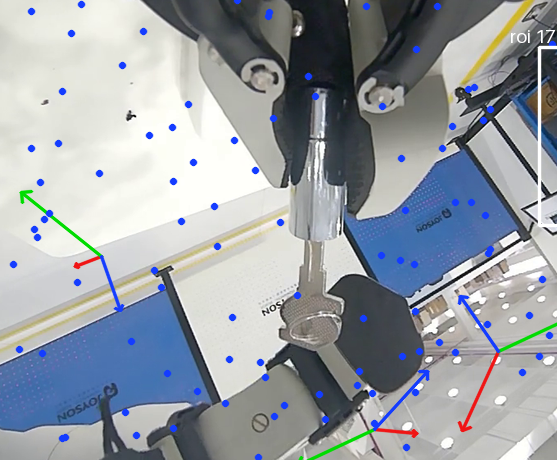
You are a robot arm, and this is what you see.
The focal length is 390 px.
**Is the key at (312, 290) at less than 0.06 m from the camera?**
no

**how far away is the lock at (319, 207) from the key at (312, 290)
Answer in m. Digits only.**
0.04

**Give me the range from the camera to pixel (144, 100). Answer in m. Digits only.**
0.37

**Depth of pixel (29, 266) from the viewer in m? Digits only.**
2.01

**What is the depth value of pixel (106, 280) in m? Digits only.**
2.72

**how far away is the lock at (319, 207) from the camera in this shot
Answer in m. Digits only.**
0.13

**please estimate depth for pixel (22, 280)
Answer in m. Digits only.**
2.11

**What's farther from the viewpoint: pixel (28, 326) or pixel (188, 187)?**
pixel (28, 326)

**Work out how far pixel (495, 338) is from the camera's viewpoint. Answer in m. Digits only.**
5.44

